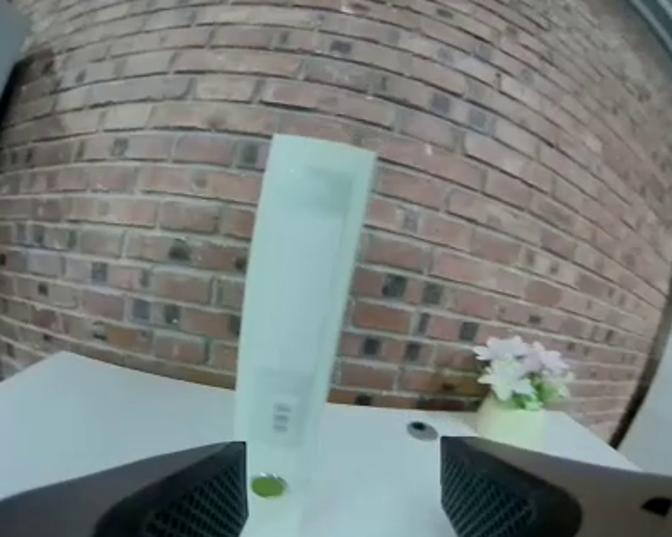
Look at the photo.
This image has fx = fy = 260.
Input: Camera-to-panel near (295, 306) range?
Output: Depth: 14.7 cm.
Input: What distance is there between the point at (493, 184) and the point at (297, 334)?
Output: 49.4 cm
Input: How much further from the lens than the point at (376, 507) is the point at (150, 149)?
Output: 18.7 cm.
Input: Work out how far the point at (195, 150) is from the camera's viewpoint.
Output: Estimated at 41.1 cm.
Input: What is the range offset of the point at (538, 191) behind the point at (297, 334)?
Output: It's 31.4 cm deeper.
Input: What is the true 3D distance from the point at (538, 191) to the panel near (295, 306)?
Output: Approximately 58.3 cm.
